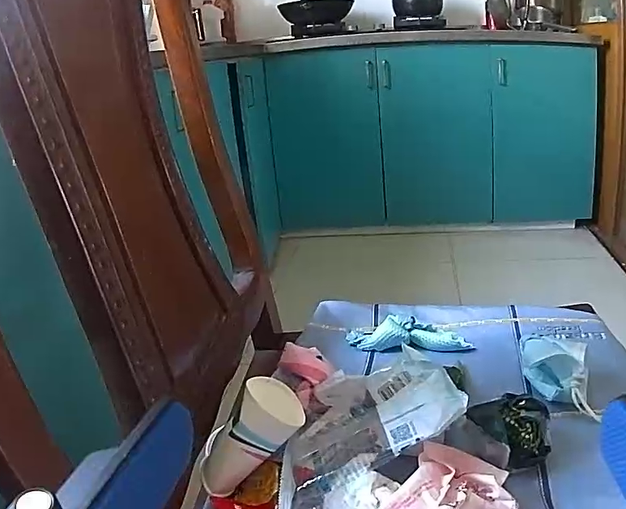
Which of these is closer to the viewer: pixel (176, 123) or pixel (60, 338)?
Pixel (60, 338).
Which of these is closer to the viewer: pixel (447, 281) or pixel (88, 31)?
Pixel (88, 31).
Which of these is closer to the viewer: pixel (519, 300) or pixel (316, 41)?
Pixel (519, 300).
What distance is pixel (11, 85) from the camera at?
Approximately 247 mm.
